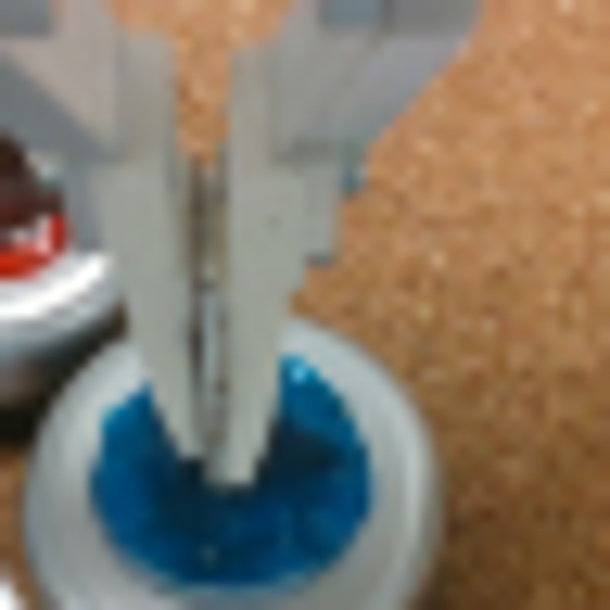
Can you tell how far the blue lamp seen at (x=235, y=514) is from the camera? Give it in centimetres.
Looks like 19.6 cm.
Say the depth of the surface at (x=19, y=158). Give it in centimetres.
Close to 24.1 cm.
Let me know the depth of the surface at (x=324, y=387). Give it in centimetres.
I'd estimate 21.1 cm.
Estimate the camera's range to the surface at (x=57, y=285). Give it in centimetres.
22.9 cm, roughly.
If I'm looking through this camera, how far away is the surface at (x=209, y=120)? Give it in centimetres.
Depth: 29.6 cm.
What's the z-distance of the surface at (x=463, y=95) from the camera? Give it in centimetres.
Close to 29.6 cm.
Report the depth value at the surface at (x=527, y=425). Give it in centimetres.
Roughly 25.4 cm from the viewpoint.
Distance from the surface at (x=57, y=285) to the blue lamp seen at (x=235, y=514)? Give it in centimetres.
Estimated: 5.8 cm.
